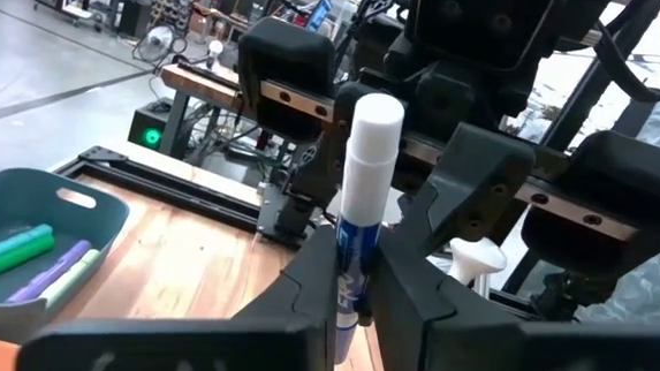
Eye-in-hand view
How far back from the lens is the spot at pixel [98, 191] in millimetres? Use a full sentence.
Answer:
In this image, the depth of the spot at pixel [98, 191] is roughly 458 millimeters.
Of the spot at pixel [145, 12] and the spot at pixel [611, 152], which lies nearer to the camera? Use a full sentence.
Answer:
Measured from the camera, the closer of the spot at pixel [145, 12] and the spot at pixel [611, 152] is the spot at pixel [611, 152].
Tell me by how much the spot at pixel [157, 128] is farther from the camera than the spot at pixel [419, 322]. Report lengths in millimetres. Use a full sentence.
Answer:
The distance from the camera to the spot at pixel [157, 128] minus the distance to the spot at pixel [419, 322] comes out to 1949 millimeters.
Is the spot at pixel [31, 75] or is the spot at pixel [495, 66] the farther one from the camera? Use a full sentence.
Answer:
Ranking the spot at pixel [31, 75] and the spot at pixel [495, 66] by depth, the farther comes out as the spot at pixel [31, 75].
